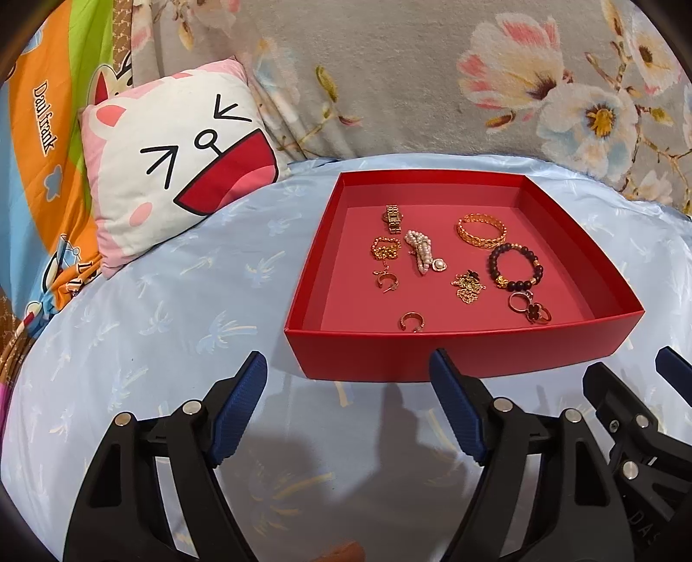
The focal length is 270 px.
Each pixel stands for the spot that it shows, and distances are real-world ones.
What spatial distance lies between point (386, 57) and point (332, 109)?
0.136 meters

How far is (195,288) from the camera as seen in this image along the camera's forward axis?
0.240 meters

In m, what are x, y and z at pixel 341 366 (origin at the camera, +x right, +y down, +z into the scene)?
(-0.003, 0.047, 0.141)

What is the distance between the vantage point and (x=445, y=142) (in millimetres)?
386

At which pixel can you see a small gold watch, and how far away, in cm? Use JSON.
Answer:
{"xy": [392, 217], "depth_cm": 28.3}

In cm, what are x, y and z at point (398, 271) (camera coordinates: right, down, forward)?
(4.5, -0.8, 22.7)

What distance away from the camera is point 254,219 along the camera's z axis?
0.337 meters

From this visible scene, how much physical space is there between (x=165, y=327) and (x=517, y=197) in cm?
42.6

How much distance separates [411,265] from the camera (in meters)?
0.231

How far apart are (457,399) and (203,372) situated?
0.542ft

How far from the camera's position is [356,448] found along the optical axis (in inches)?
4.72

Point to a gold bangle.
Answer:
(481,230)

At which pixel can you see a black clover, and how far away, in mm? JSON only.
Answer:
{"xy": [530, 307], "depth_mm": 169}

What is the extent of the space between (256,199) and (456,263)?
290 mm

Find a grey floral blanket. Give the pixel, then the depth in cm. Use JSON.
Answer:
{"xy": [433, 74], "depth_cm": 29.9}

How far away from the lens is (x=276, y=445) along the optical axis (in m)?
0.123

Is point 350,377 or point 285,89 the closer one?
point 350,377

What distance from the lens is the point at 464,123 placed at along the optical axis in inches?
13.69

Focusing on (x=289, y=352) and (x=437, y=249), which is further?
(x=437, y=249)

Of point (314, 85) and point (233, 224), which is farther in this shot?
point (314, 85)

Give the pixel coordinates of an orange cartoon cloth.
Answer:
[39, 143]

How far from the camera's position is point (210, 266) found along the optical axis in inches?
10.51

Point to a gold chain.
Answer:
(468,286)
